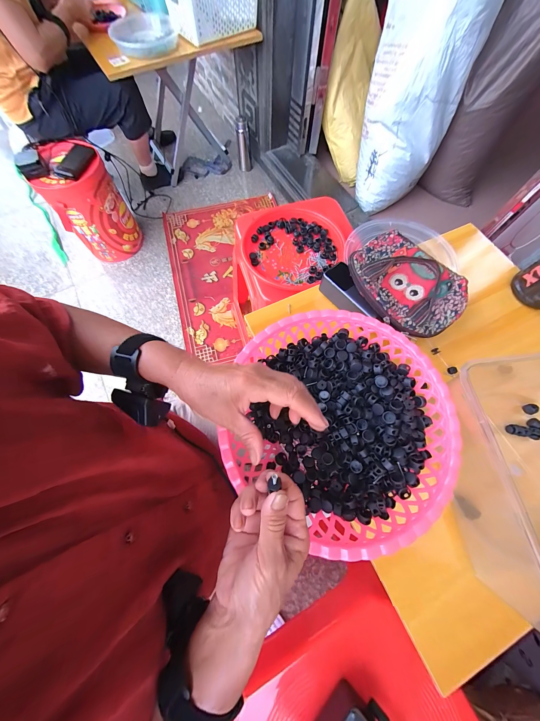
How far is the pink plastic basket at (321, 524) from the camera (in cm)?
36.5
